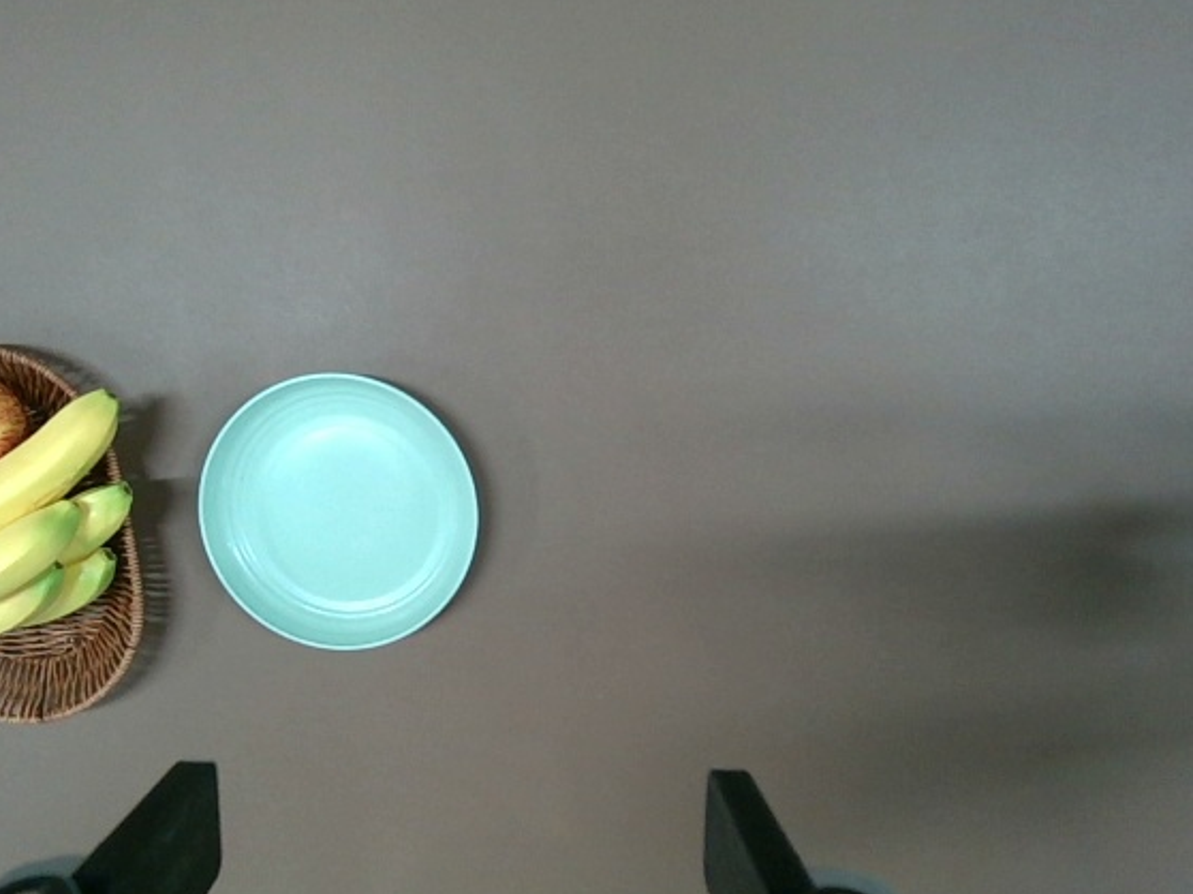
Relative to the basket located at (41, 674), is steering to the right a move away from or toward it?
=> away from
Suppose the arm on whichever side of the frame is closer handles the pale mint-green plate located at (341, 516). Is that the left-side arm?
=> yes
